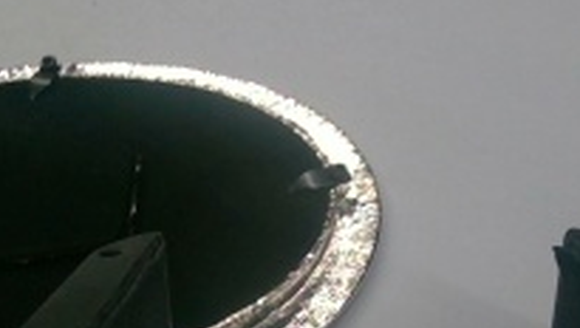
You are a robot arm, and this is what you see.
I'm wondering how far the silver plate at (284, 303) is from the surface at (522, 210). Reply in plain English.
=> ~7.4 centimetres
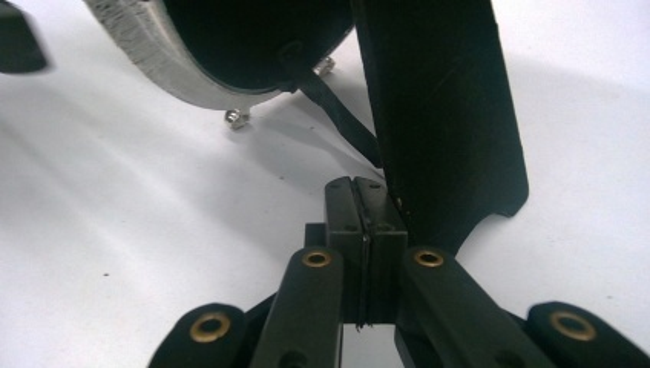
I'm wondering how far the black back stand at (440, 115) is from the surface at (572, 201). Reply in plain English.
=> ~7.5 centimetres
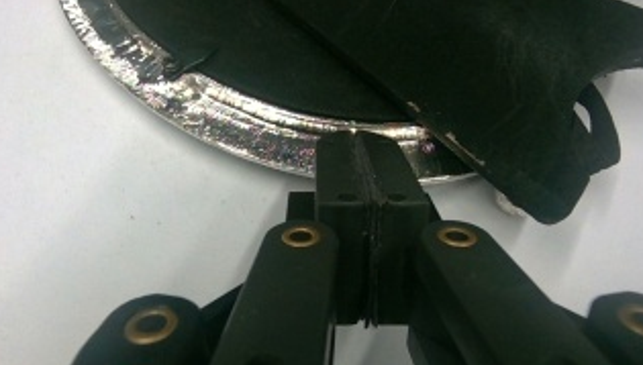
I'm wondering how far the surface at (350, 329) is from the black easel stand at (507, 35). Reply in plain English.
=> ~7.9 centimetres
